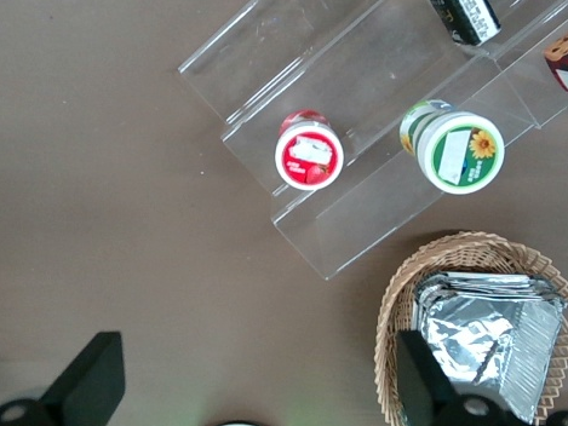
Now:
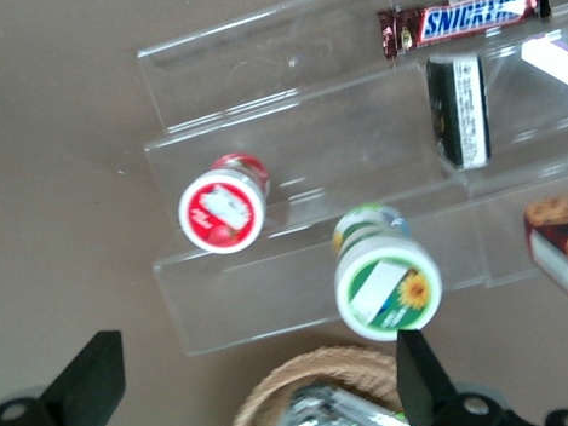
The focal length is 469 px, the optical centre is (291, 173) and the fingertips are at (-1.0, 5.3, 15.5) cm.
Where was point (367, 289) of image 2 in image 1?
[446, 159]
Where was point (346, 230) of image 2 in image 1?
[410, 129]
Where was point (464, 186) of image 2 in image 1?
[488, 56]
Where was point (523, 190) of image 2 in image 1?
[540, 42]
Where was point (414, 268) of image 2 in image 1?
[475, 128]
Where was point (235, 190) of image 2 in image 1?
[313, 135]
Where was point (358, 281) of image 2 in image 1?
[437, 156]
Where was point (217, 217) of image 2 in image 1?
[307, 161]
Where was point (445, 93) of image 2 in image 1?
out of view
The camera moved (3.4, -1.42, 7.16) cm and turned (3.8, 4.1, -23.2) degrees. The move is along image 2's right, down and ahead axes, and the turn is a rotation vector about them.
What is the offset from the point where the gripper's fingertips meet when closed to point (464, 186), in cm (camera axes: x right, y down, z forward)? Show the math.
In image 1: (488, 56)
Lens distortion: small
Corrected for the turn = (488, 56) rotated by (-3.8, -4.1, 23.2) degrees = (472, 167)
Disparity in y = 167 − 186 = -19 px
Pixels from centre = 167 − 173 = -6 px
Depth = (focal length × move down − pixels from centre × move ahead) ÷ disparity = (469 × (-1.42) − (-6) × 7.16) ÷ (-19) = (-665.98 − (-42.96)) ÷ (-19) = -623.02 ÷ (-19) = 32.8 cm
Right of the camera = (x − centre x) × depth ÷ focal length = (464 − 291) × 32.8 ÷ 469 = 12.1 cm
Down from the camera = (y − centre y) × depth ÷ focal length = (186 − 173) × 32.8 ÷ 469 = 0.9 cm
From the fingertips = (right, down, depth) − fingertips = (12.1, 0.9, 32.8) − (-1.0, 5.3, 15.5) = (13.1, -4.4, 17.3) cm
Between the fingers? no
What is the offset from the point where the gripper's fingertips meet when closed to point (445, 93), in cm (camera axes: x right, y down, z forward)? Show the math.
In image 1: out of view, so can't triangulate
Estimated depth ≈ 31.8 cm
Right of the camera = (x − centre x) × depth ÷ focal length = (445 − 291) × 31.8 ÷ 469 = 10.4 cm
Down from the camera = (y − centre y) × depth ÷ focal length = (93 − 173) × 31.8 ÷ 469 = -5.4 cm
From the fingertips = (right, down, depth) − fingertips = (10.4, -5.4, 31.8) − (-1.0, 5.3, 15.5) = (11.4, -10.7, 16.3) cm
Between the fingers? no
